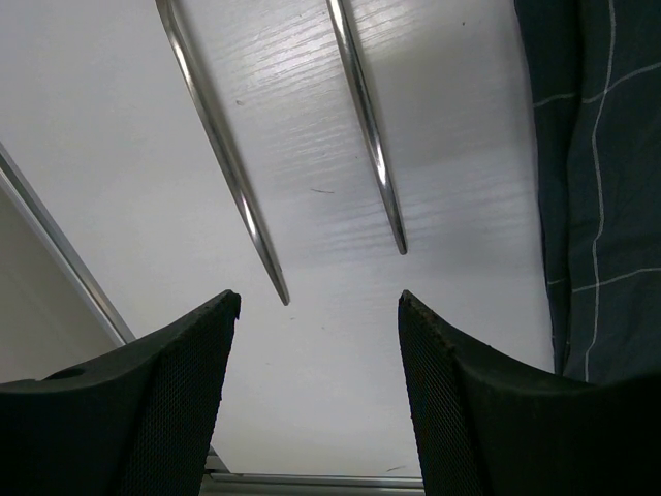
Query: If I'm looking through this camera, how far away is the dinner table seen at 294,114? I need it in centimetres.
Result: That's 18.5 centimetres.
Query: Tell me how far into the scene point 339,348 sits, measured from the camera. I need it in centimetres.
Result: 25.8 centimetres from the camera.
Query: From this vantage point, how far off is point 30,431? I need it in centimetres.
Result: It's roughly 5.1 centimetres from the lens.
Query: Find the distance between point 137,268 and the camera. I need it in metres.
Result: 0.257 metres from the camera.
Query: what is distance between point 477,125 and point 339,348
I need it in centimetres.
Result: It comes to 15.5 centimetres.
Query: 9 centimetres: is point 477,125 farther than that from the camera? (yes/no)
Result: yes
